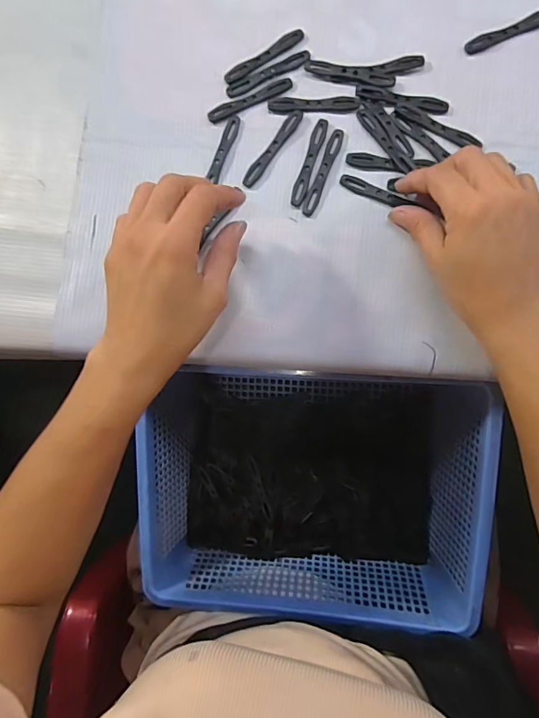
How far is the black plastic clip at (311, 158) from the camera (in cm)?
32.5
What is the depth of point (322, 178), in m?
0.323
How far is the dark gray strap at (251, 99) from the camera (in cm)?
33.3
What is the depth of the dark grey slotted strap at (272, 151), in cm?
32.8
